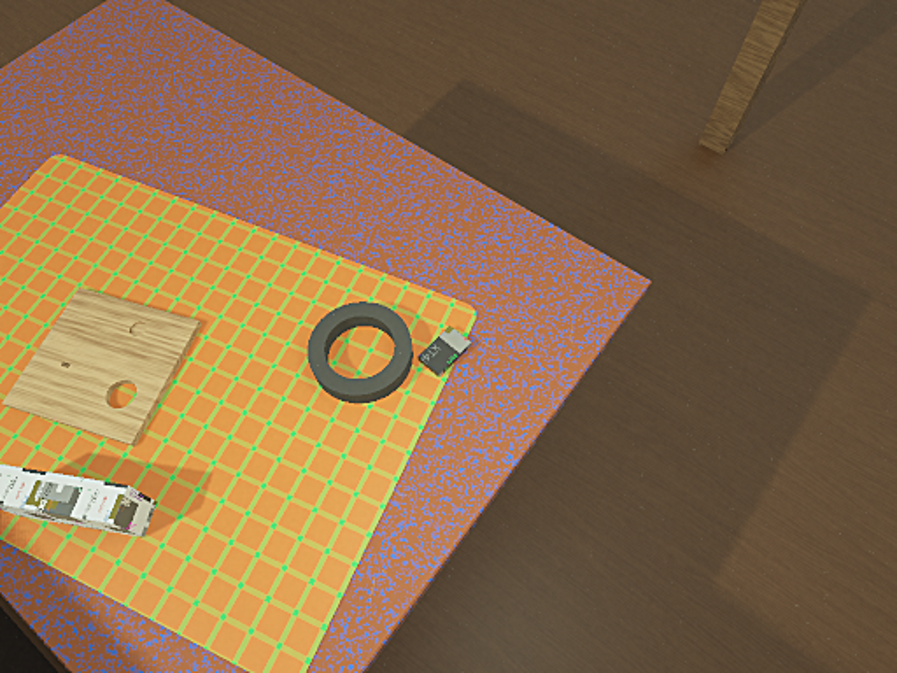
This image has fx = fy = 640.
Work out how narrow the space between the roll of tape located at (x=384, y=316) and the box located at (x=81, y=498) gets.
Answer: 196 mm.
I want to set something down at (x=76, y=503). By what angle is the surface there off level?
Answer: 0 deg.
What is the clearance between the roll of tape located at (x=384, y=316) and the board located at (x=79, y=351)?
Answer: 135 mm.
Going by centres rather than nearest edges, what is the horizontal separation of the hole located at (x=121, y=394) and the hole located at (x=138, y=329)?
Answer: 79 mm.
